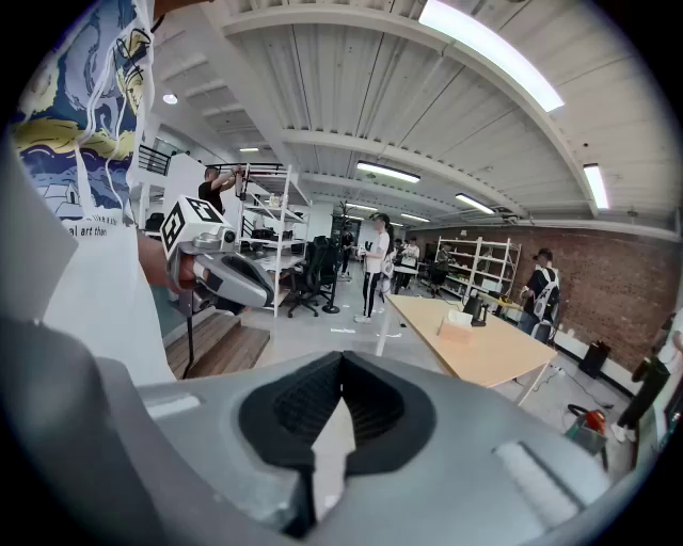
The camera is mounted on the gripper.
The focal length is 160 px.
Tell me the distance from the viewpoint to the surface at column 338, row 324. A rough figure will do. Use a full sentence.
Seen from the camera, the surface at column 338, row 324 lies at a depth of 2.2 m.
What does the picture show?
A fisheye view past gray gripper jaws of a workshop-like room with several people, a wooden table, white shelves and a brick wall.
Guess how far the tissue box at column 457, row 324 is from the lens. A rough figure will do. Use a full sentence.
From where the picture was taken, the tissue box at column 457, row 324 is about 0.7 m away.
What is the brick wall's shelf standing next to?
The brick wall.
